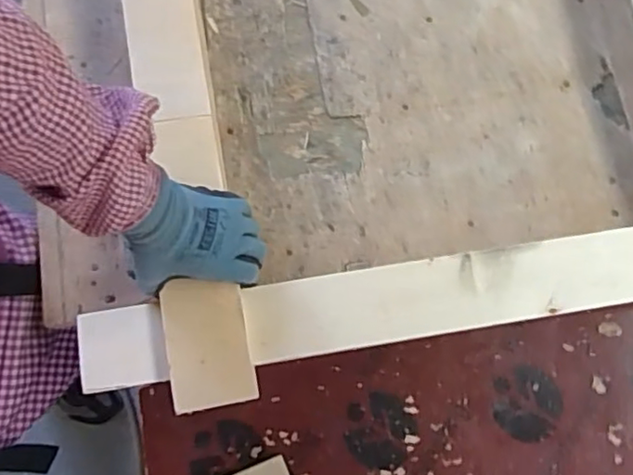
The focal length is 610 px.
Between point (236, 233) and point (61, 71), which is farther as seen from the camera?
point (236, 233)

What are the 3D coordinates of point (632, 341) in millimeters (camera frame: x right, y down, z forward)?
(316, 104, 611)

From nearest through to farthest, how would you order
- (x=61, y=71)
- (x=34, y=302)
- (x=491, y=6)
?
(x=61, y=71) → (x=34, y=302) → (x=491, y=6)

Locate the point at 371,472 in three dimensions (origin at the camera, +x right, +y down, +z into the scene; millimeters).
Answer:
(52, 220, 572)

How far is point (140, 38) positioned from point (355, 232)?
0.286 m

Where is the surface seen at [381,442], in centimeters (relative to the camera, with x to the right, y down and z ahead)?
(6.1, 19.4, 57.9)

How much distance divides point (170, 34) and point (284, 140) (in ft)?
0.505

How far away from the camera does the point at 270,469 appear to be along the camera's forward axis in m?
0.561

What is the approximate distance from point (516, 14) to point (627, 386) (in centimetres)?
41.7

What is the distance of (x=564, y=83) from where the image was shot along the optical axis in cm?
67.9

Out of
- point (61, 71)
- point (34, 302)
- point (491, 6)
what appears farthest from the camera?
point (491, 6)

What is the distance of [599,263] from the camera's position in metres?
0.576

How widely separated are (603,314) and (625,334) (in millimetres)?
27

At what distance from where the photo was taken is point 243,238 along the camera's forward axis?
0.547 meters

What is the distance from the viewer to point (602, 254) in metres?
0.579

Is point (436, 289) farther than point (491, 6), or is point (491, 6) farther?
point (491, 6)

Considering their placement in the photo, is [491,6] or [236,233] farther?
[491,6]

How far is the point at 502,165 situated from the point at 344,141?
0.170m

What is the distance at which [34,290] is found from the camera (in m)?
0.598

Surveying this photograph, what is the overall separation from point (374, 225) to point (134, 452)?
0.771 metres

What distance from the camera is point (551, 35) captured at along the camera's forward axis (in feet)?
2.271

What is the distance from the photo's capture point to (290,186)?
63.6cm

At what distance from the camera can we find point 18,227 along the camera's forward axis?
2.014ft
